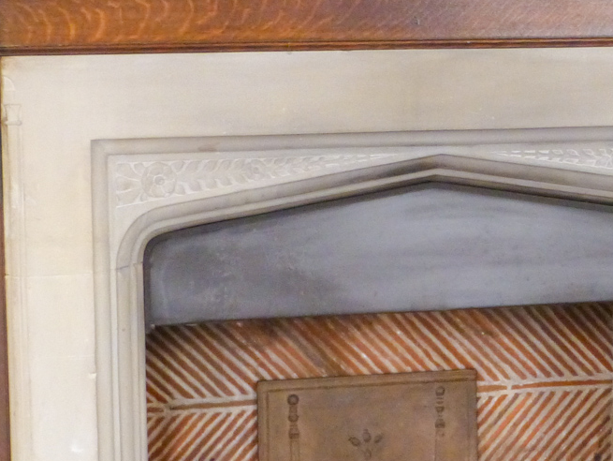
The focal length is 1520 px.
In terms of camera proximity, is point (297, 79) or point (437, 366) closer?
point (297, 79)

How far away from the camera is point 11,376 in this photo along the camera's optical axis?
3.55m

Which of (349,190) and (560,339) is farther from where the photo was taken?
(560,339)

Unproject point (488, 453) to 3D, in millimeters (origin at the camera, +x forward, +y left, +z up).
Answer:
(4369, -528, -644)

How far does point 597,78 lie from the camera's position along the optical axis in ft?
12.0

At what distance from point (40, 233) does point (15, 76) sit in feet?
1.18

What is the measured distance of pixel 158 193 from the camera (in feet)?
11.6

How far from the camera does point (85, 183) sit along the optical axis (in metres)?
3.51

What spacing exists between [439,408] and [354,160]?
3.24 ft

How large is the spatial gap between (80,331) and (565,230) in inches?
49.4

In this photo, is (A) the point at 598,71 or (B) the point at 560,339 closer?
(A) the point at 598,71

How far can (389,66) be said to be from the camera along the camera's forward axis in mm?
3570

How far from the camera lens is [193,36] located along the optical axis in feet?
11.4

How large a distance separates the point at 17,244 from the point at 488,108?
3.76 feet

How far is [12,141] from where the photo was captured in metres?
3.47

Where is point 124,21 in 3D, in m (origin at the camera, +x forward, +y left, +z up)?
(3.46, 0.41, 0.47)

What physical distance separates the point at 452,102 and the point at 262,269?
620mm

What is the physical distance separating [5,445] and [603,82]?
1666 mm

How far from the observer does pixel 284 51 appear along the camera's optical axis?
352cm

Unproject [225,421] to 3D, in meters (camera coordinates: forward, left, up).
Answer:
(4.21, 0.22, -0.53)

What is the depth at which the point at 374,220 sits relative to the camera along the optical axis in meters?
3.78
